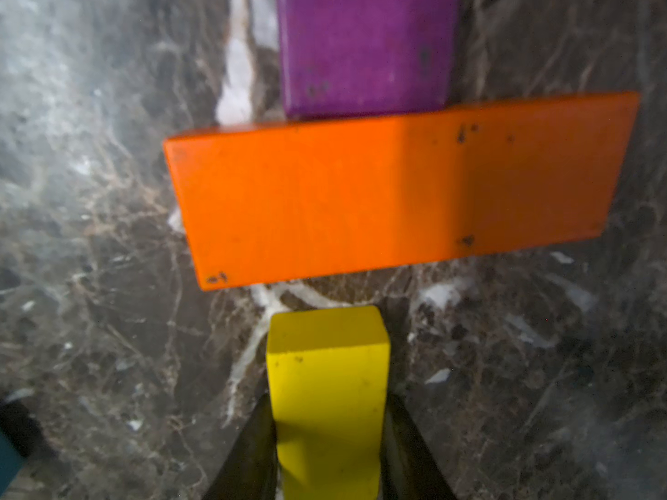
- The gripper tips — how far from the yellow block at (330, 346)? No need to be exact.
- about 3 centimeters
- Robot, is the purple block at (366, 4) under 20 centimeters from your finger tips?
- yes
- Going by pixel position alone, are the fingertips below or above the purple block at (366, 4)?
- below
